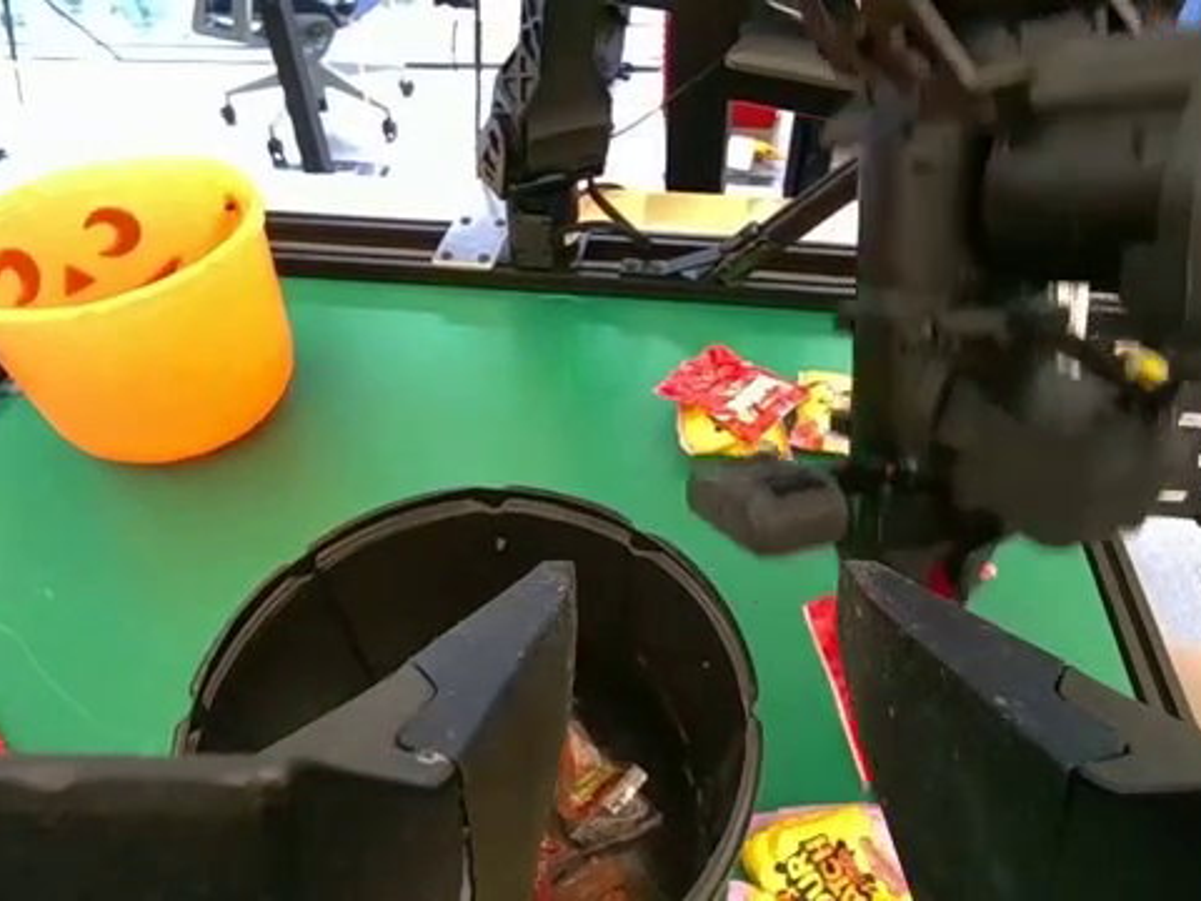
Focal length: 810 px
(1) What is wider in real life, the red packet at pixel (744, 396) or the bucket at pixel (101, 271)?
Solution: bucket
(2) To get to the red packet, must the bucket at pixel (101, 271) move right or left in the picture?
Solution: right
